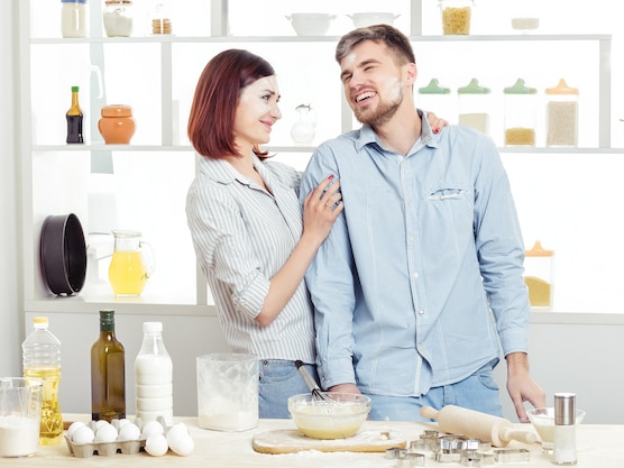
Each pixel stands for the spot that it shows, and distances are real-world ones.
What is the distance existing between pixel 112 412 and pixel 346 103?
5.35ft

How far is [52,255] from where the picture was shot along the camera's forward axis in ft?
11.9

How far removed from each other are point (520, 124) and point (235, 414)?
1.77 meters

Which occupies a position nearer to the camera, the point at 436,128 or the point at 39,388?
the point at 39,388

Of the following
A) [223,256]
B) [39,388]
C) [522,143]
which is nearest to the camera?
[39,388]

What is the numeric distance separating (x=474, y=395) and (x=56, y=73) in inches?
78.9

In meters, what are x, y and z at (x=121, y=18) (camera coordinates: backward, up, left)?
(-3.54, 0.74, 0.65)

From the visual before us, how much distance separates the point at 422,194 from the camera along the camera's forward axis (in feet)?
8.96

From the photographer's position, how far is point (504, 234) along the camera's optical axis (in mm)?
2768

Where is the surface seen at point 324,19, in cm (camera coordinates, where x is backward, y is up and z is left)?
(-347, 72, -4)

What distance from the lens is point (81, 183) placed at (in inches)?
157

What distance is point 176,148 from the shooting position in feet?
11.6

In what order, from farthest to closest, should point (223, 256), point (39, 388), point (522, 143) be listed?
1. point (522, 143)
2. point (223, 256)
3. point (39, 388)

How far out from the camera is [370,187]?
275 cm

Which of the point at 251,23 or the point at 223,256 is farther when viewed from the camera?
the point at 251,23

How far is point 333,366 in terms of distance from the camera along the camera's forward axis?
103 inches

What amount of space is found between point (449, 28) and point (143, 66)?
4.07 feet

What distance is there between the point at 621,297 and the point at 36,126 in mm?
2184

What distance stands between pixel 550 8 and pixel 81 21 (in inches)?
66.8

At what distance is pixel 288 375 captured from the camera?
2633mm

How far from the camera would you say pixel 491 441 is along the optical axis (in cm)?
198

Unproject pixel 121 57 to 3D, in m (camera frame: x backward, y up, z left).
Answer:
(-3.98, 0.68, 0.73)
